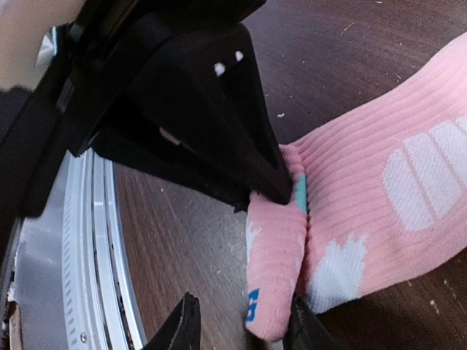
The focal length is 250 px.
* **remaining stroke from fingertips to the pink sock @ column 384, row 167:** 0.9 in
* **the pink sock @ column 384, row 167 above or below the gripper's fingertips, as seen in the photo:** above
